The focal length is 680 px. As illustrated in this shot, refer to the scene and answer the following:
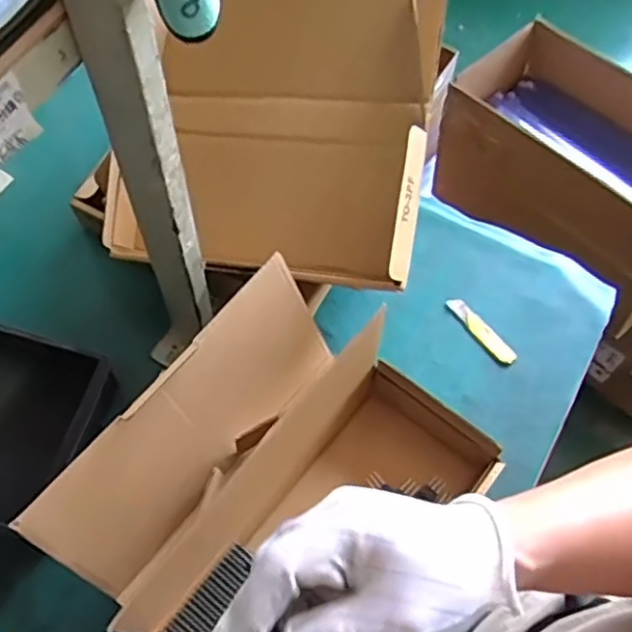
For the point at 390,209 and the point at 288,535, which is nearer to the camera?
the point at 288,535

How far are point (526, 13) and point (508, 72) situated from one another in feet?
3.540

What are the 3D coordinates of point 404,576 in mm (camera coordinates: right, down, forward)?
(40, 116, 299)

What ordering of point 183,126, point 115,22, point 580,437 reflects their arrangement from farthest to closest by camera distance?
point 580,437 > point 183,126 > point 115,22

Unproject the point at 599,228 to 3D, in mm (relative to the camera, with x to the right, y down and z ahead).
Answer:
(486, -149, 1180)

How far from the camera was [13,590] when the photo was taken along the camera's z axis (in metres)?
0.690

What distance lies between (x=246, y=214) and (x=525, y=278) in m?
0.375

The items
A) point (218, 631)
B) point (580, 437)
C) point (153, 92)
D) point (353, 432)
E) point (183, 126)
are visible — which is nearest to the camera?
point (218, 631)

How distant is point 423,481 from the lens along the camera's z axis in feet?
2.232

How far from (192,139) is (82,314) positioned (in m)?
0.286

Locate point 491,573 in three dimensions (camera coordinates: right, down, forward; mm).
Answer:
(82, 120, 312)

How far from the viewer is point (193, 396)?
2.014ft

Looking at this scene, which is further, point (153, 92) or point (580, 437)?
point (580, 437)

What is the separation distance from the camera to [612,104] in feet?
4.222

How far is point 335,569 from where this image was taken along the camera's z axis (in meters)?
0.299

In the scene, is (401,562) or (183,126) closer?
(401,562)

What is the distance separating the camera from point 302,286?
2.287 feet

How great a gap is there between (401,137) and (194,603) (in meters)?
0.496

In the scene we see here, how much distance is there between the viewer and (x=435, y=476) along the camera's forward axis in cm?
68.1

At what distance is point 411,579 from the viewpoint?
0.299 metres

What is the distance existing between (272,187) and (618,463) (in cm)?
49.4

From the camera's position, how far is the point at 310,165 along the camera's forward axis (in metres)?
0.753

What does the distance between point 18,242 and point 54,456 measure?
29.0 cm
